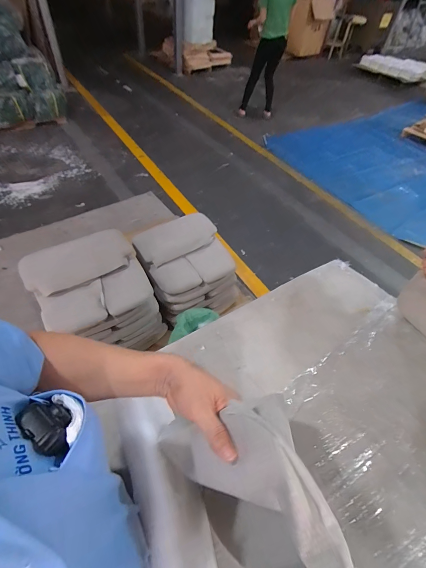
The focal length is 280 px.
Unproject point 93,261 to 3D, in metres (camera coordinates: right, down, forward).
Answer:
(-0.511, -0.094, 1.190)

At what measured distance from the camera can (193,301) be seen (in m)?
1.438

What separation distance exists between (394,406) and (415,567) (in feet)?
0.998

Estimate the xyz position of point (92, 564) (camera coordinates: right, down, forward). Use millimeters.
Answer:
(-98, 228, 228)

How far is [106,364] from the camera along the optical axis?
38.7 cm

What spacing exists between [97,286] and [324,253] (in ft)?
5.952

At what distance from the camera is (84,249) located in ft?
3.911

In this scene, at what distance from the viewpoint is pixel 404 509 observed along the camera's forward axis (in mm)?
597

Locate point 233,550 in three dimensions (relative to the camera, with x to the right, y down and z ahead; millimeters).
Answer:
(28, 385, 408)

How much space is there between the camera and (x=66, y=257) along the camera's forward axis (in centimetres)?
115.9

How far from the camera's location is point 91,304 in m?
1.106

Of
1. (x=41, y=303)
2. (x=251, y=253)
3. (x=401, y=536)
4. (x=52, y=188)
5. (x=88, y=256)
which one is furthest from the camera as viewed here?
(x=52, y=188)

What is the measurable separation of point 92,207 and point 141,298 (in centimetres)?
158.3

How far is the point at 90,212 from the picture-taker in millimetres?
2273

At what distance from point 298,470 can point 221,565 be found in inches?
16.89

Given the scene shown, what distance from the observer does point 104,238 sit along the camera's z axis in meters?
1.243

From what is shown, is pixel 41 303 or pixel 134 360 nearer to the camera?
pixel 134 360

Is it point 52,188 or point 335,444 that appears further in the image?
point 52,188

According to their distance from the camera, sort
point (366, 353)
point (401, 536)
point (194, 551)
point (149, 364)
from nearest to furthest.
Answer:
point (149, 364) < point (194, 551) < point (401, 536) < point (366, 353)

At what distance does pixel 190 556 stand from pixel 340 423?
1.479 ft

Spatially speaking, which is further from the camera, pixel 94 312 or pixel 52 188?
pixel 52 188

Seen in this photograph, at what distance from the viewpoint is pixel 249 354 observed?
796mm

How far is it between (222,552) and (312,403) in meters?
0.361
